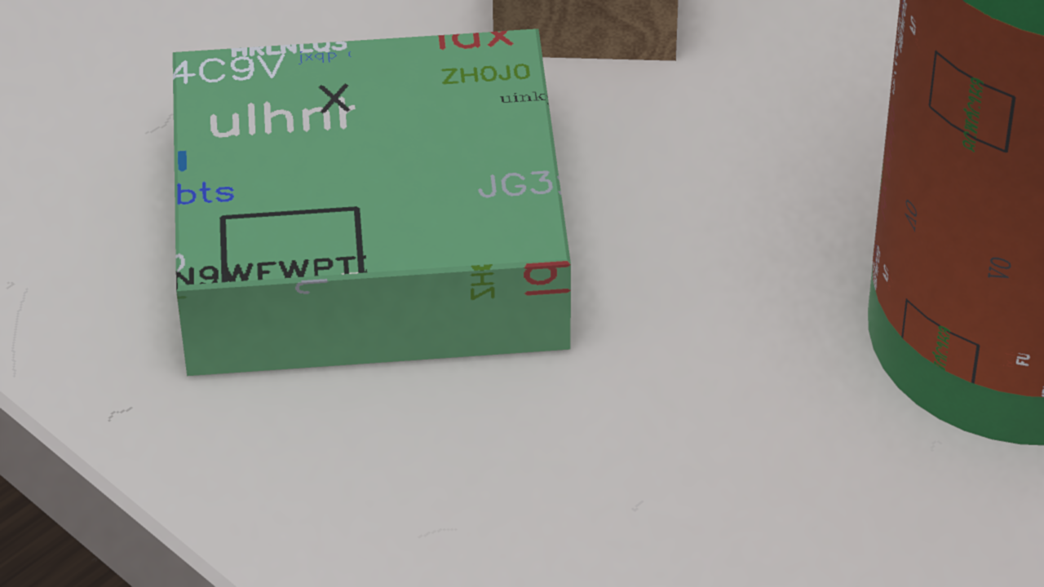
Not the pixel distance, the real one: how far is the box at column 367, row 203 from the point at column 320, row 416? (in centimeters) Format: JSON
Answer:
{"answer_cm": 4.6}
distance camera the box at column 367, row 203
(in centimeters) Format: JSON
Answer:
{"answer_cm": 65.6}
Depth to the point at column 985, row 193, please. (in centimeters) Format: JSON
Answer:
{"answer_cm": 60.0}
What's the depth of the point at column 559, row 342 in this frame? (in centimeters) Format: JSON
Answer:
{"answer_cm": 66.2}
distance camera the point at column 665, row 9
(in centimeters) Format: JSON
Answer:
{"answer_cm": 71.6}
Please give distance of the point at column 878, row 319 from the point at column 665, row 9. (in centimeters) Format: JSON
Answer:
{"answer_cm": 10.1}
Compute the depth of the point at column 886, row 290 in camera coordinates. (in centimeters) Format: JSON
Answer:
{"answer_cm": 64.6}
So how far away from us is the point at column 1032, row 249 in this picture? (in centimeters) Format: JSON
Answer:
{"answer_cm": 60.5}
